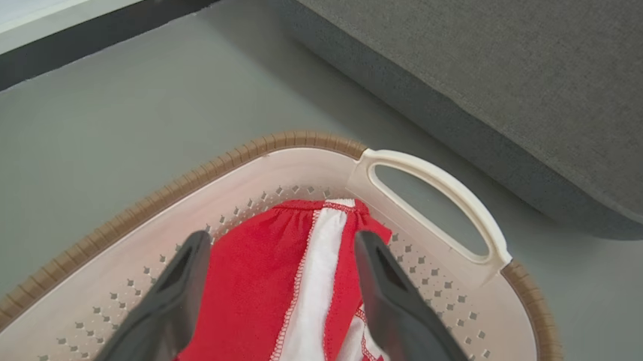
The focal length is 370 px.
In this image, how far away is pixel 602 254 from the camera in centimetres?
43.4

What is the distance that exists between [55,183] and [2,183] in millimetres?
53

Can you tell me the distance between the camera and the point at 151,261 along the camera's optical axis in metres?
0.220

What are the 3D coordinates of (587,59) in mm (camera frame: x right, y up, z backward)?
(191, 86, -287)

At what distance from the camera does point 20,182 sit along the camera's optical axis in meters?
0.338

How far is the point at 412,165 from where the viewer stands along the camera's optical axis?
0.241 m

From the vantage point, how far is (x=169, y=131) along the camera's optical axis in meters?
0.417

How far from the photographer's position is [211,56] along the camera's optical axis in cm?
50.6

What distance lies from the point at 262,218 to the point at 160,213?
75 mm

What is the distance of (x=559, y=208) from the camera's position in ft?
1.212

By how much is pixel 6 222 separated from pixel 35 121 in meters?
0.134

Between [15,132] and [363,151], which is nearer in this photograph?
[363,151]

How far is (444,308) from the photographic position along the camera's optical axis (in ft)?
0.867

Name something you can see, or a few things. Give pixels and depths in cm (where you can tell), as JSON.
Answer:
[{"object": "basket", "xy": [444, 192]}, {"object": "clothing", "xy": [286, 320], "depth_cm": 20.4}]

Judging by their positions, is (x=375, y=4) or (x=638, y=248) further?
(x=638, y=248)

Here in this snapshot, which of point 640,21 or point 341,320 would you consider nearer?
point 341,320

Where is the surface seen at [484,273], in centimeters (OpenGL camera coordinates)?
(10.4, -6.0, -23.5)

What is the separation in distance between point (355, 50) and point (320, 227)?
258mm
